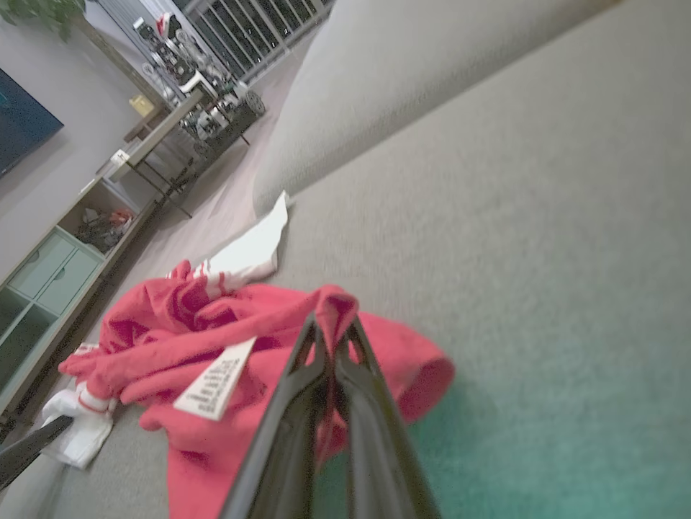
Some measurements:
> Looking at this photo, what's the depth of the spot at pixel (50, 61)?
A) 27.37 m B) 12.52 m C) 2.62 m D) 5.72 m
C) 2.62 m
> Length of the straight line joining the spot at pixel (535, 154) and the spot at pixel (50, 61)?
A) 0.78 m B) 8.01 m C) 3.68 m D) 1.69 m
C) 3.68 m
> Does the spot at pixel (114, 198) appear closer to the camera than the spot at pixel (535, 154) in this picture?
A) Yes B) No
B) No
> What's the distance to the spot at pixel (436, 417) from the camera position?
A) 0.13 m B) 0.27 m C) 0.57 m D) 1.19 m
A) 0.13 m
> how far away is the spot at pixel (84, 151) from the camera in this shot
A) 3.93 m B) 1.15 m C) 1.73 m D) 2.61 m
D) 2.61 m
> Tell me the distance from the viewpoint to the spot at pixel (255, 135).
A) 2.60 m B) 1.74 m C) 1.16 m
A) 2.60 m
